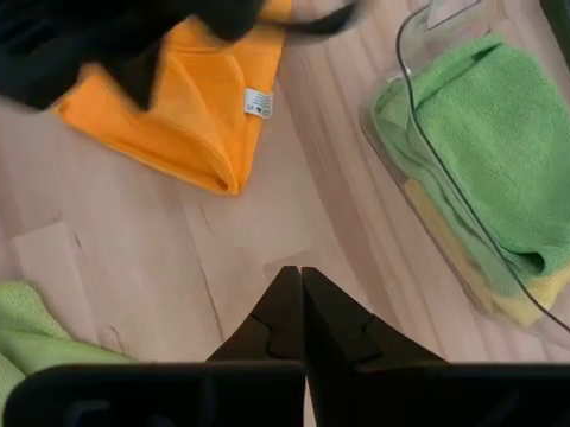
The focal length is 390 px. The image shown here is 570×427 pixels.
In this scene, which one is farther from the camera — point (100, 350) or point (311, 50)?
point (311, 50)

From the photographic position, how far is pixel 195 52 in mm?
306

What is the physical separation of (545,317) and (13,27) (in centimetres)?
42.1

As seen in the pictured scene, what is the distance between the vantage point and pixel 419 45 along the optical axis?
1.195 ft

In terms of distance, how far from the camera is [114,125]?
301 mm

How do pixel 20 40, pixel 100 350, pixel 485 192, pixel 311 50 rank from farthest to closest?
pixel 311 50
pixel 485 192
pixel 100 350
pixel 20 40

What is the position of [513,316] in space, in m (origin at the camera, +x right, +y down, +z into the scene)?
(0.180, 0.081, 0.310)

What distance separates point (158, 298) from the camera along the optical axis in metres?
0.300

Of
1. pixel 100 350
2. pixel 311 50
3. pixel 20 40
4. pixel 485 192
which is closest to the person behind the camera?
pixel 20 40

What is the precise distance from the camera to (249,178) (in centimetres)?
32.3

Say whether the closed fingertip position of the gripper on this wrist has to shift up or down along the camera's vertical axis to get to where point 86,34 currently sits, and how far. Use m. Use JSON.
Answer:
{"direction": "up", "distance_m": 0.091}

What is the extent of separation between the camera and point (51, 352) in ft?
0.883

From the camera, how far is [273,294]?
0.086m

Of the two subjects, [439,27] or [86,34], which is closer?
[86,34]

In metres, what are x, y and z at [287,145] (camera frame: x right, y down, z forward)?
(0.002, -0.059, 0.332)

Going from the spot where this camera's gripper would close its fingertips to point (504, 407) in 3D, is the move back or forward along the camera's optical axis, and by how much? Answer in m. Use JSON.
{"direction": "back", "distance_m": 0.072}

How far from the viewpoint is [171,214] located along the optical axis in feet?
1.017

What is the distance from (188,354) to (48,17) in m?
0.242

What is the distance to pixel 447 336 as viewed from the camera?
0.330 meters

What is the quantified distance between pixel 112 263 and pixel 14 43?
0.197 meters

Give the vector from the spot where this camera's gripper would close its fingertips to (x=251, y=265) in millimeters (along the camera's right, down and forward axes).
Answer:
(-33, 23, 204)

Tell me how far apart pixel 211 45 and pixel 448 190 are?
22.2 centimetres

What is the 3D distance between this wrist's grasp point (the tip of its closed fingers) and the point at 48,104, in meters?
0.121

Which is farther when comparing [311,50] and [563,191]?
[311,50]

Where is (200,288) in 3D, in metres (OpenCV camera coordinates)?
(-0.068, 0.060, 0.305)

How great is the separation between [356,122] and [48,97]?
0.257 meters

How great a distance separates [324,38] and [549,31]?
22.7cm
